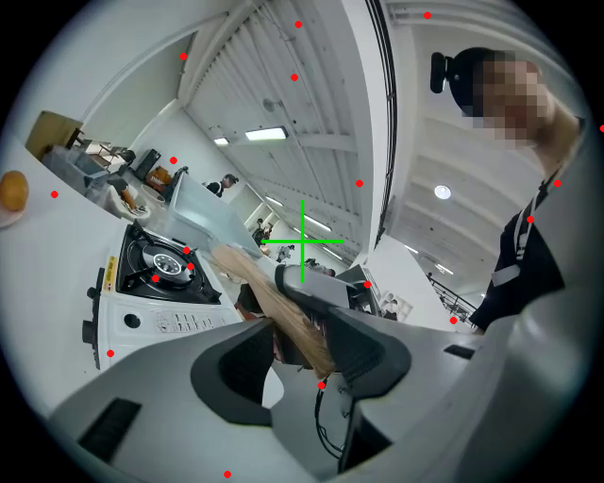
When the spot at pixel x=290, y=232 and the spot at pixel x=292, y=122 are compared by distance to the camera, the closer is the spot at pixel x=292, y=122.
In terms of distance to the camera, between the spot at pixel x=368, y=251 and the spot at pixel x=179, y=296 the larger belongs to the spot at pixel x=368, y=251.
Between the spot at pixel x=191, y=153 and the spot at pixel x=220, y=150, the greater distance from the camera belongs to the spot at pixel x=220, y=150.
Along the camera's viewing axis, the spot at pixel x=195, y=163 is 14.1 feet out.
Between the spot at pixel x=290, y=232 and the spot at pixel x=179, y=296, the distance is 21.9 feet.
